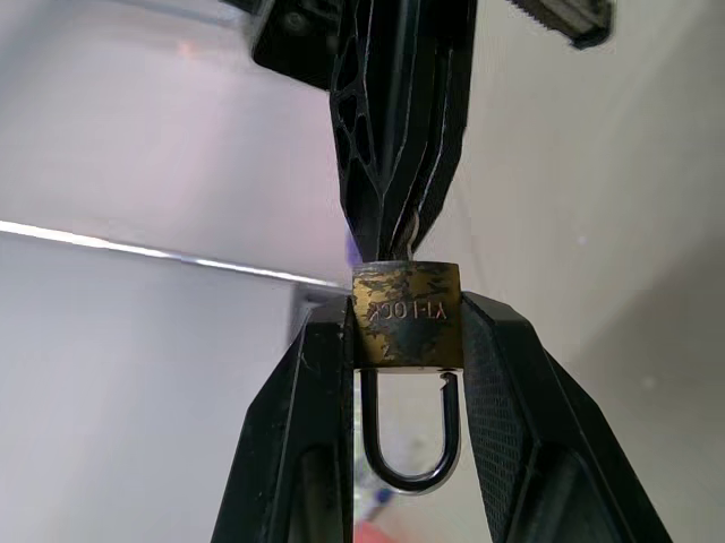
In this image, the depth of the surface at column 33, row 256 is roughly 80.9 centimeters.
In this photo, of the surface at column 380, row 463 and the surface at column 572, row 205, the one closer to the camera is the surface at column 380, row 463.
The camera is separated from the surface at column 436, row 321 by 9.3 centimeters.
The actual distance between the surface at column 436, row 321 and the surface at column 572, row 205 is close to 17.9 centimeters.
From the lens, the surface at column 665, row 266 is about 17.6 centimeters away.
